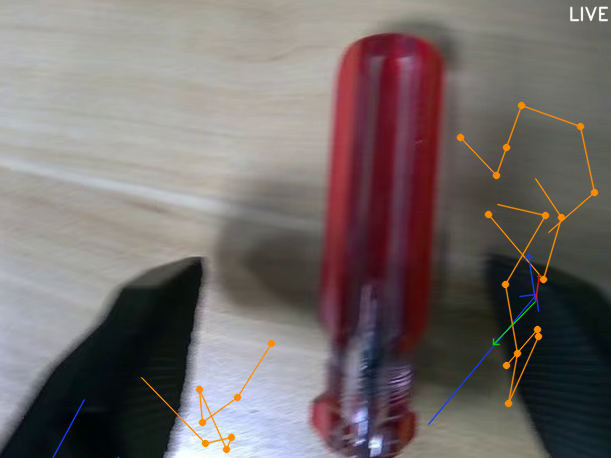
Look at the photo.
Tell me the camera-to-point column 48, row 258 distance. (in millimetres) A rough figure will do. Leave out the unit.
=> 123
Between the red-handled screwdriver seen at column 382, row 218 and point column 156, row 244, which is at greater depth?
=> point column 156, row 244
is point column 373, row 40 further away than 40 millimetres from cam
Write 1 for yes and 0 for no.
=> 1
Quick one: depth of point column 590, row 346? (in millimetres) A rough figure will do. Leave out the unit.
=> 66
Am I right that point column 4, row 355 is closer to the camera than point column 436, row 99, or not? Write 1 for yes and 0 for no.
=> 0
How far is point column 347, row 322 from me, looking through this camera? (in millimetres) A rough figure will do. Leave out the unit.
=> 92
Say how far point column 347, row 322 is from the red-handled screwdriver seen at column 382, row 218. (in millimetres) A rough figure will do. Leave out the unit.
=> 22
